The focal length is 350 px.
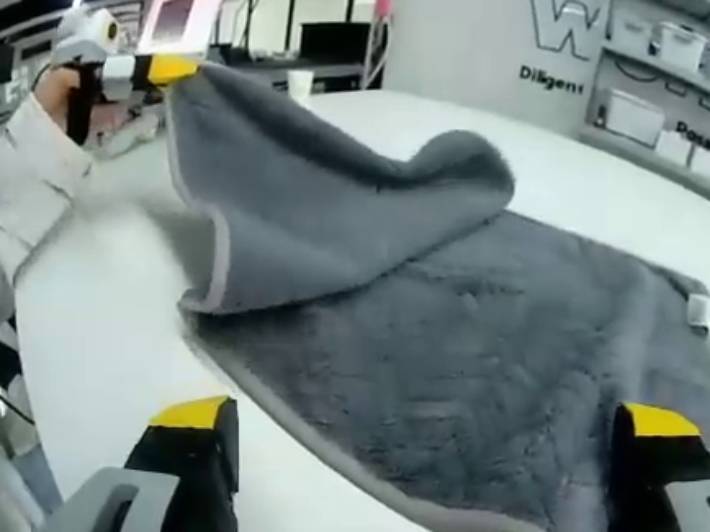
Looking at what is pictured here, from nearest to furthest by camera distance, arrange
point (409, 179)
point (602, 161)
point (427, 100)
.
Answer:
point (409, 179)
point (602, 161)
point (427, 100)

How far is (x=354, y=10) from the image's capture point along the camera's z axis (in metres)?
3.198

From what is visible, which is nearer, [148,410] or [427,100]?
[148,410]

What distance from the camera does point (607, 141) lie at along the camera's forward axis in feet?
5.246

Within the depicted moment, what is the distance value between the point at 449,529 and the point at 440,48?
3.025 m

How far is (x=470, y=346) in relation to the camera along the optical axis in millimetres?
196

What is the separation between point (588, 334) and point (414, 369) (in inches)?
5.14

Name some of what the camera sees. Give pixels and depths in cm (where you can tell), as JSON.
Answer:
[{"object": "small white tag", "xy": [699, 318], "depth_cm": 19.2}, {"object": "grey towel", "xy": [480, 351], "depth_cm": 19.2}, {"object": "white counter", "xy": [118, 333]}]

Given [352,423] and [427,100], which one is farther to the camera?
[427,100]

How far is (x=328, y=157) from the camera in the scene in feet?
0.881

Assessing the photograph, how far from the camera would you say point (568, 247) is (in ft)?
0.979

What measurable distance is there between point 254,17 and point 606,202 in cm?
551.9

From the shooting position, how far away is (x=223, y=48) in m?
2.887

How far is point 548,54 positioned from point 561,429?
2.777 m

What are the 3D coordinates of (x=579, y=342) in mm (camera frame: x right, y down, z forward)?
(149, 55, 193)

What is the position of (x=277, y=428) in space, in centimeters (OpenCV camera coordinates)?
(-4.0, 7.8, 15.2)

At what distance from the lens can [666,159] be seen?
4.509 feet

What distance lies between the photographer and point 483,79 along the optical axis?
233.1 cm
